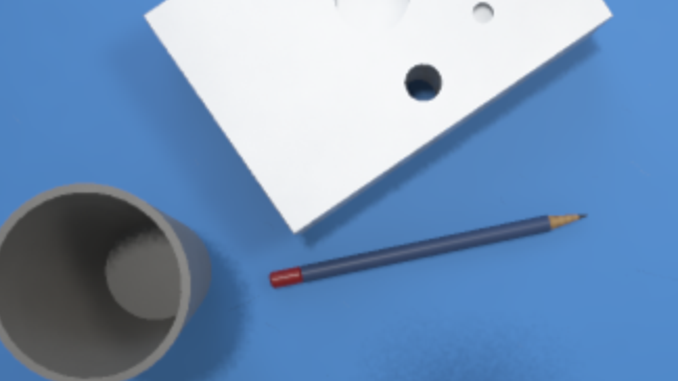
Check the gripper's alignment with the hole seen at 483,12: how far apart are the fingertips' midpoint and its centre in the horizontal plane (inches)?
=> 5
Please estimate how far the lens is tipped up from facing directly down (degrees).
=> 3
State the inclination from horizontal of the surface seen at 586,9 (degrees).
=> 0
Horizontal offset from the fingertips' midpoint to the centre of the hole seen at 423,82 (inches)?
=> 4
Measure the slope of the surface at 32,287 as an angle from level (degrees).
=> 83
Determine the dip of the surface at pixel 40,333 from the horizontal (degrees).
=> 83
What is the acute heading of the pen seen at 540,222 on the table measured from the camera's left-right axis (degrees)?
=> 12
